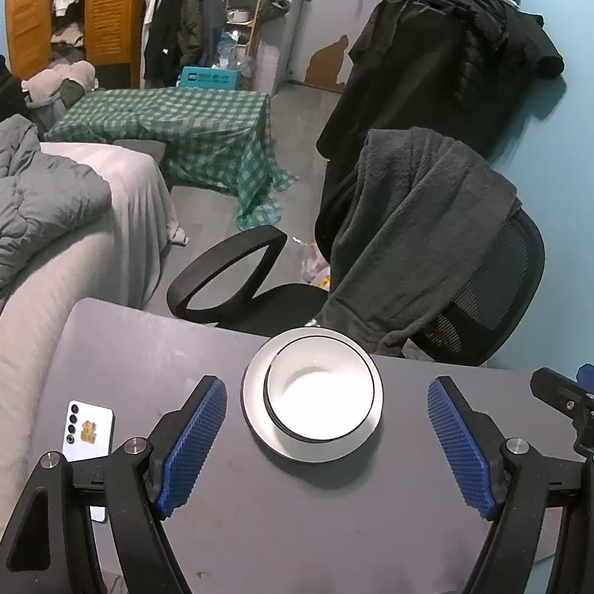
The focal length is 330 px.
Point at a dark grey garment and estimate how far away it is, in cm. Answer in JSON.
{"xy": [431, 207], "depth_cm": 50.4}
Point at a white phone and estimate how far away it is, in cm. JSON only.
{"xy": [89, 425], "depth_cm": 29.9}
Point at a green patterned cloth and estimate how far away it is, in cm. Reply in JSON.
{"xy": [216, 134], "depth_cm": 120.1}
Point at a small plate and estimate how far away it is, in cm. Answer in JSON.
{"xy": [290, 362], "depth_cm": 34.9}
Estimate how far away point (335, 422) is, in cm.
30.2
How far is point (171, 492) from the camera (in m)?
0.07
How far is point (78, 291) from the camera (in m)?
0.65
